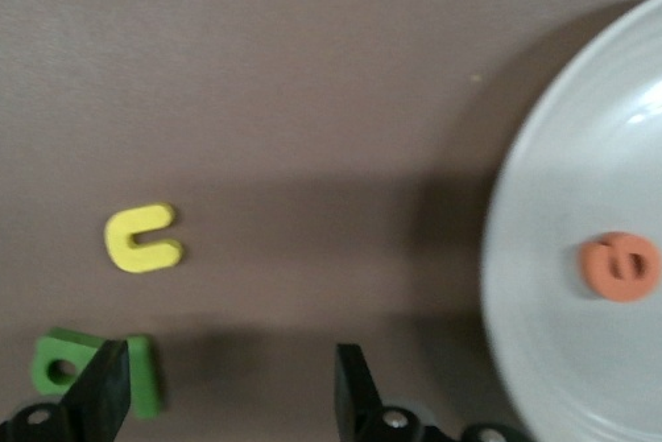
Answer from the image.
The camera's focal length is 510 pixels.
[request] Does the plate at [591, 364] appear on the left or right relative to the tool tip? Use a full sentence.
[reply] To line up with the plate at [591, 364], the gripper must shift right.
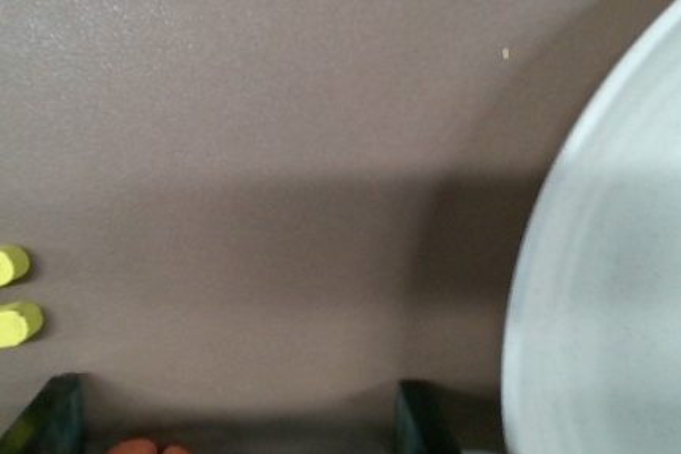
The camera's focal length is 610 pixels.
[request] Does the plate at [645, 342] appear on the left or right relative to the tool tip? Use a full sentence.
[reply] To line up with the plate at [645, 342], the gripper must shift right.
